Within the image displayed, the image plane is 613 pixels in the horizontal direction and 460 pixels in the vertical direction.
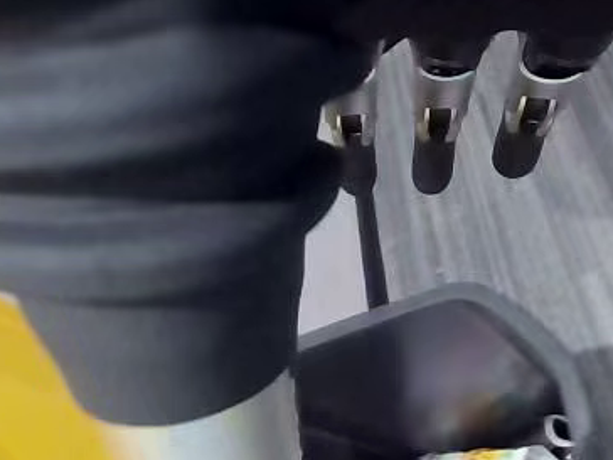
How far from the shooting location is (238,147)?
1.90 inches

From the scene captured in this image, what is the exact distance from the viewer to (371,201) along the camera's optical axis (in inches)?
35.80

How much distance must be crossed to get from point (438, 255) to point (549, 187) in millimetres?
185

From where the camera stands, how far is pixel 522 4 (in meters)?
0.070

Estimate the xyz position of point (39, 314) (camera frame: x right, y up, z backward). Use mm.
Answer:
(-27, -9, -56)

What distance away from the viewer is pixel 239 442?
0.209 ft

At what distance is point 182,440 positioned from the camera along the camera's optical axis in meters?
0.061

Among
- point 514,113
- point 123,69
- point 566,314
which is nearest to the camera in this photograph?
point 123,69

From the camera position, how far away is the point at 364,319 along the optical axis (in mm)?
267

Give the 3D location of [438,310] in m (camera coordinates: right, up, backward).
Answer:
(0.066, -0.040, -0.244)

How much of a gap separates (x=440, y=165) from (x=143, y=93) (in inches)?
5.68

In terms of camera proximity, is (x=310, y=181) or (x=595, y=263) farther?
(x=595, y=263)

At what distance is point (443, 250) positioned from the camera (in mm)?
763

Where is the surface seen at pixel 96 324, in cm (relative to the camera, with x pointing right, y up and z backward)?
(-2.1, -1.0, -5.4)

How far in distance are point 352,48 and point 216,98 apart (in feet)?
0.064

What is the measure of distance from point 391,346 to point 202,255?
0.248 metres

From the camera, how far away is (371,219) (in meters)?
0.886

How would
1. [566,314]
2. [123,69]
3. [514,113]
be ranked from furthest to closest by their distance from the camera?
[566,314] → [514,113] → [123,69]

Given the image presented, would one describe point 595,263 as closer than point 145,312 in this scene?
No

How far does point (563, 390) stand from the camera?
0.578ft
